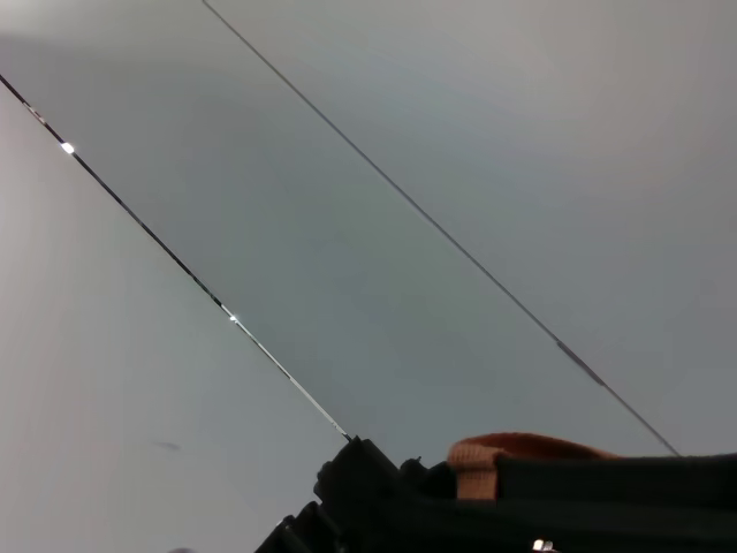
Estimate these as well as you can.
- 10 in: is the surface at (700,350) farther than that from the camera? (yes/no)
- yes
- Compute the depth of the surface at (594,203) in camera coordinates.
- about 47.6 cm
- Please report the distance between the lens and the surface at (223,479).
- about 83.2 cm
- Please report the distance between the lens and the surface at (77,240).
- about 91.7 cm
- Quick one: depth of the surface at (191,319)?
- about 91.0 cm
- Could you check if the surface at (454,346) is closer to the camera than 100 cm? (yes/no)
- yes
